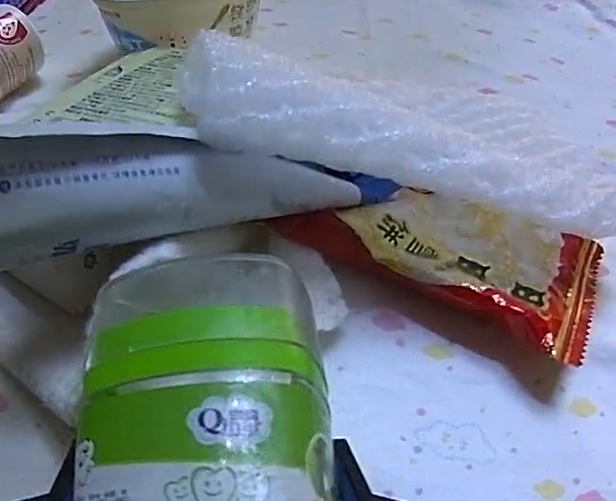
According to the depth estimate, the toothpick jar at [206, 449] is 3.2 inches from the camera.
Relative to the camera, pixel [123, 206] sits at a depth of 4.8 inches.
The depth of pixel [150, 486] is 3.0 inches.
